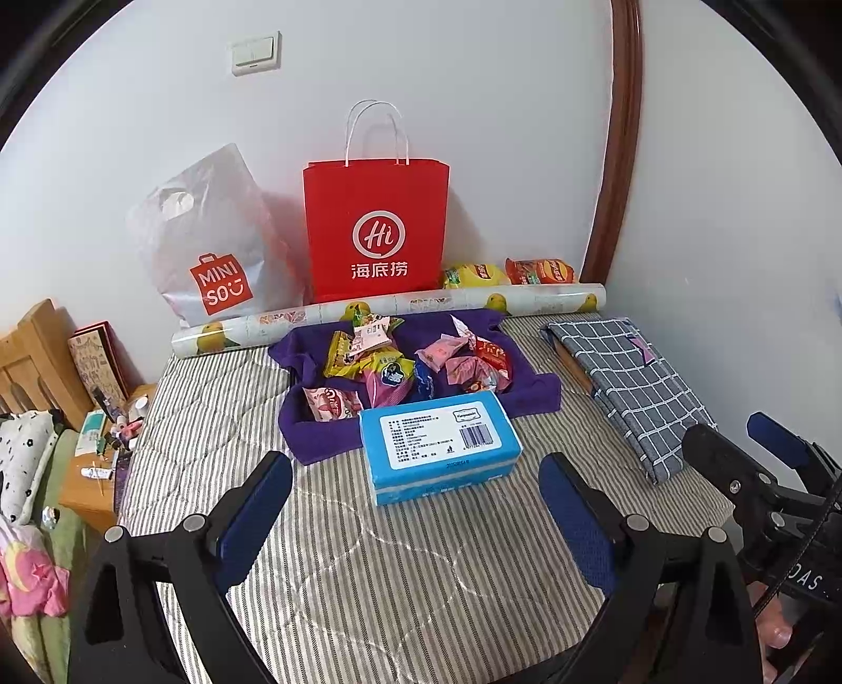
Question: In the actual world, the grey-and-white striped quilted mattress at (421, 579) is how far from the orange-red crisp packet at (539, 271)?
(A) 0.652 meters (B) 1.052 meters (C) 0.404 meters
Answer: A

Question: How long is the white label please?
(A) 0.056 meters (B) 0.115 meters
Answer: B

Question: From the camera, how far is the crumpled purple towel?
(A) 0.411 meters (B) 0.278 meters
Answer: A

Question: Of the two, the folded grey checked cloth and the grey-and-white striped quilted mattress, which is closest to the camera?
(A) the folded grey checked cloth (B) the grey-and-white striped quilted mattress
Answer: B

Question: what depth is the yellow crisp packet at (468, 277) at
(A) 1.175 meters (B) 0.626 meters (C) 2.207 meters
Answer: B

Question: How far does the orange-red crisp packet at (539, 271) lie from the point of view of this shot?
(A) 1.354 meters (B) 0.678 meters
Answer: B

